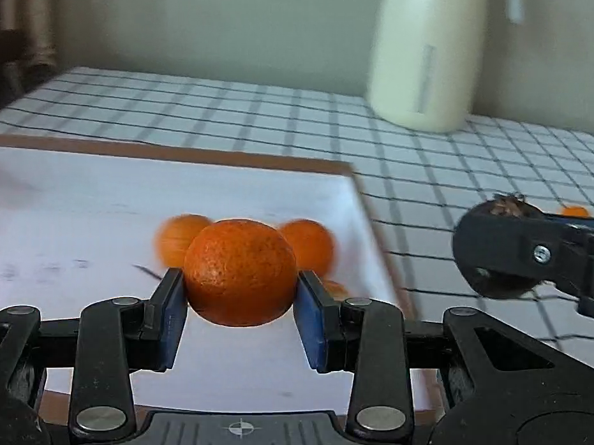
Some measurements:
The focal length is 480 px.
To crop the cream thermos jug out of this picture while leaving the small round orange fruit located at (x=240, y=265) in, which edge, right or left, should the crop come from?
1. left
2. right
2.
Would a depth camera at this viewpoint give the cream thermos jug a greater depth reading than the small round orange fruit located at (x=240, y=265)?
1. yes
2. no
1.
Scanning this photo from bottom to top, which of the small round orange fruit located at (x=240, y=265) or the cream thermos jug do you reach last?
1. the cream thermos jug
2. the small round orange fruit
1.
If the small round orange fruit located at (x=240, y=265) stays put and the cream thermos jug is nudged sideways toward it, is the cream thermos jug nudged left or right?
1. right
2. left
2.
